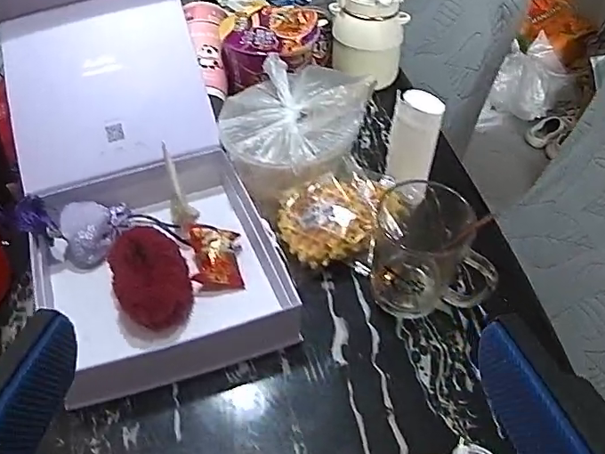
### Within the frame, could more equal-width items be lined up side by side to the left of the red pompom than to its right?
No.

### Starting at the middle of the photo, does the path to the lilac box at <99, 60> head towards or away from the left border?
Towards.

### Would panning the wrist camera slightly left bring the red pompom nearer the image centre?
Yes.

